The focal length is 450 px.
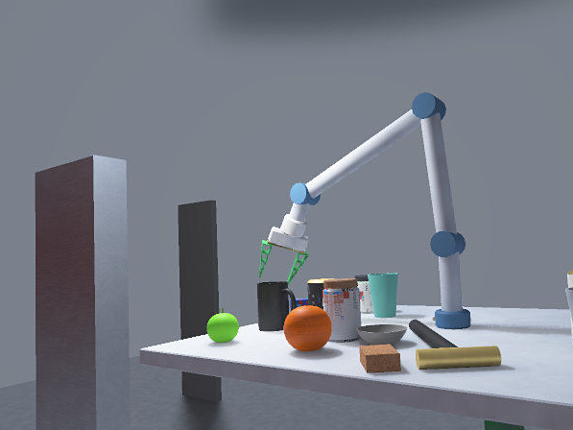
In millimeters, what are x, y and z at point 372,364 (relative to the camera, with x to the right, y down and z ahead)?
(117, 201, 587)

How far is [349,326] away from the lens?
0.806 metres

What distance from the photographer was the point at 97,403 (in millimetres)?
1692

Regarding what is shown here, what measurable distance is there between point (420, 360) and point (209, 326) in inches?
17.11

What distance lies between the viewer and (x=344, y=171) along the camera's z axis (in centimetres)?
108.7

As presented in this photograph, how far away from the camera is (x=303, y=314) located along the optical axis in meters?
0.732

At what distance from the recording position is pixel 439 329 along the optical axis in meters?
0.881

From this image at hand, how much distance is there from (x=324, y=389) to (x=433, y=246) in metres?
0.438

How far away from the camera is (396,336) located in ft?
2.441

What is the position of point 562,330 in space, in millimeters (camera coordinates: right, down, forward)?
(523, 218, 794)

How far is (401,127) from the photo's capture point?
38.85 inches

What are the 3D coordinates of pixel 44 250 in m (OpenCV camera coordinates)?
(-1.018, 0.155, 1.985)

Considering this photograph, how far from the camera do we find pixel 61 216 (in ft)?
6.256

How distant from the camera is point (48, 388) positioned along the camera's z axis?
1.913 meters
